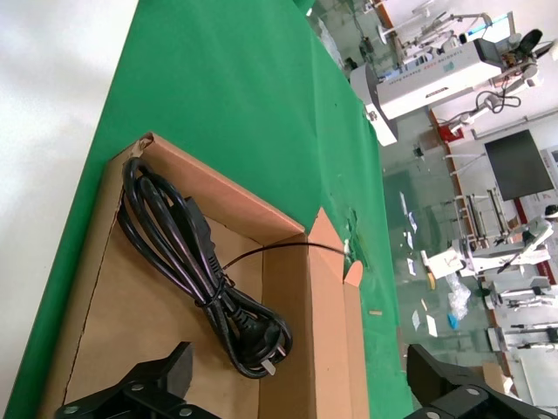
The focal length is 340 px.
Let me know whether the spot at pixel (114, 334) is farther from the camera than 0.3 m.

no

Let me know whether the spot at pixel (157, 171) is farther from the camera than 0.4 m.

no

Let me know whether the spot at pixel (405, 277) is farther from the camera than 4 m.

no

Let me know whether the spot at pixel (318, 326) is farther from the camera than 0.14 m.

yes

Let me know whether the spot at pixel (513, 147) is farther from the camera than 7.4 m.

no

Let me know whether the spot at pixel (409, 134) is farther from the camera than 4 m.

yes

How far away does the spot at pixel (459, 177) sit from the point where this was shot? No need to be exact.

6.3 m

